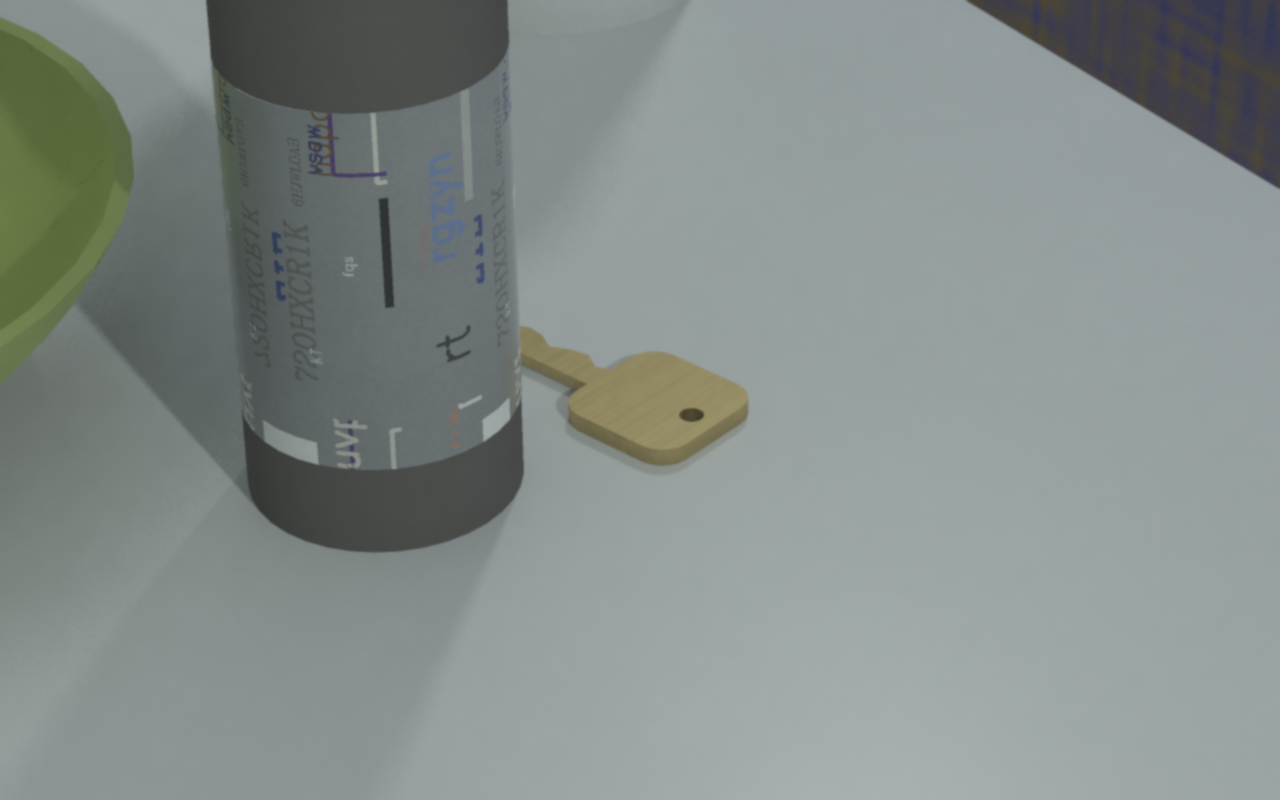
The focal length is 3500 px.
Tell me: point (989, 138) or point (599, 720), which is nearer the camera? point (599, 720)
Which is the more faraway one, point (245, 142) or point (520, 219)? point (520, 219)
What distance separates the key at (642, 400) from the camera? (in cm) about 55.2 centimetres
